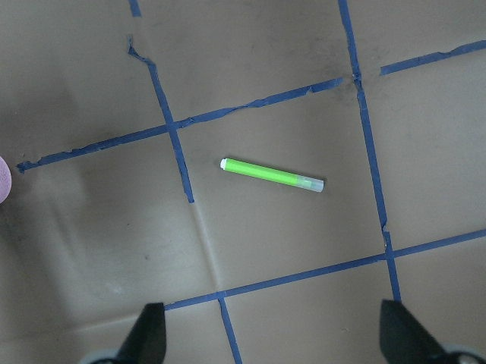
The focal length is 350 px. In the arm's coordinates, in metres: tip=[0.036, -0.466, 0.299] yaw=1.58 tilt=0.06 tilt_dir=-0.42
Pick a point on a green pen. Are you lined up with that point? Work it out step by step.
Green pen: at (233, 166)
Where the gripper would land: (259, 193)
Gap right in the image ≈ -0.033 m
Gap up in the image ≈ 0.037 m
Image right, in the arm's axes = (cos(yaw), sin(yaw)) = (cos(1.58), sin(1.58)) = (-0.009, 1.000)
Image up, in the arm's axes = (-sin(yaw), cos(yaw)) = (-1.000, -0.009)
Move = gap right · image right + gap up · image up = -0.033 · (-0.009, 1.000) + 0.037 · (-1.000, -0.009) = (-0.037, -0.033) m
Goal = tip + move = (0.036, -0.466) + (-0.037, -0.033) = (-0.001, -0.499) m
Distance to move = √((-0.037)² + (-0.033)²) = 0.050 m
Lined up (within 0.02 m)? 0.050 ≥ 0.02, so no
